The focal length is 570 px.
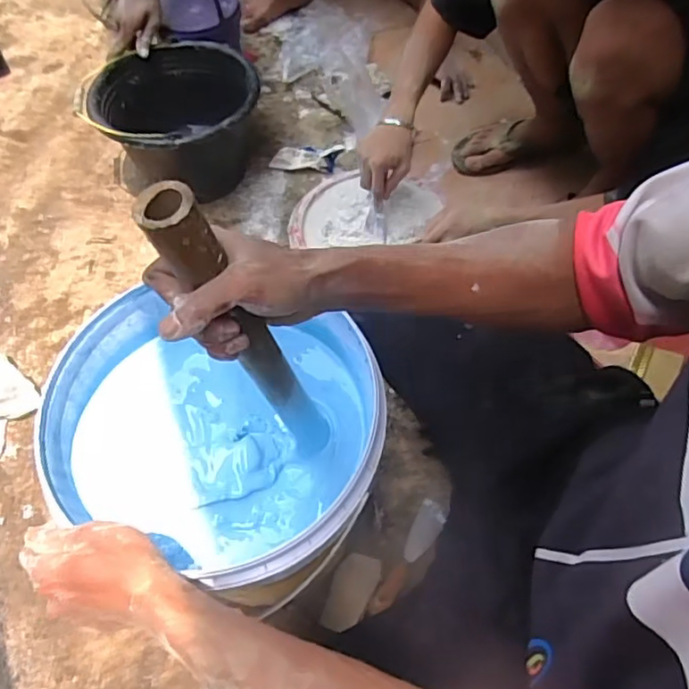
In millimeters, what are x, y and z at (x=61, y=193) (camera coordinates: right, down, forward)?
(-575, -307, 1162)

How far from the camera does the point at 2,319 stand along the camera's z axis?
39.92 inches

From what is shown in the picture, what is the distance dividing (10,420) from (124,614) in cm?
62.6

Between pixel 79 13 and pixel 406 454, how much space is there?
139.7cm

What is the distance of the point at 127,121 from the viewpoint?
111.7 cm

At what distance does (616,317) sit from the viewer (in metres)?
0.46

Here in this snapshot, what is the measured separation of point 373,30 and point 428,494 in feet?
3.93

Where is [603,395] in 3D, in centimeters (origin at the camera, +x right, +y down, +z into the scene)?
(25.4, 5.0, 56.1)

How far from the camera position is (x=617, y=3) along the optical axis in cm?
69.9

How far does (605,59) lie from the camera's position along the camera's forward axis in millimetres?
721

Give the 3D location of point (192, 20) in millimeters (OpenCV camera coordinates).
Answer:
(-303, -644, 1142)

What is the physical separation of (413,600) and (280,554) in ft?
0.49

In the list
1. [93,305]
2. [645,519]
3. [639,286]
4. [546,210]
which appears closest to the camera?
[645,519]

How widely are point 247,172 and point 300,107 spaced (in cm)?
22.9

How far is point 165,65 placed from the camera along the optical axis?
1.12 m

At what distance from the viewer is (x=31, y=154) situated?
1236 mm

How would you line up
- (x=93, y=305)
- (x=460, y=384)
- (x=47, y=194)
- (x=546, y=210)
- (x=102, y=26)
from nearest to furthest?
(x=460, y=384) → (x=546, y=210) → (x=93, y=305) → (x=47, y=194) → (x=102, y=26)

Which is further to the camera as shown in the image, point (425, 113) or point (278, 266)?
point (425, 113)

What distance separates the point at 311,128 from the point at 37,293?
2.135ft

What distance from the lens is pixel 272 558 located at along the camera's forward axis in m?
0.46

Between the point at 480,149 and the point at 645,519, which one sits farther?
the point at 480,149

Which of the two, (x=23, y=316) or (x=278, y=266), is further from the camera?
(x=23, y=316)

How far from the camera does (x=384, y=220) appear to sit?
105.6 cm
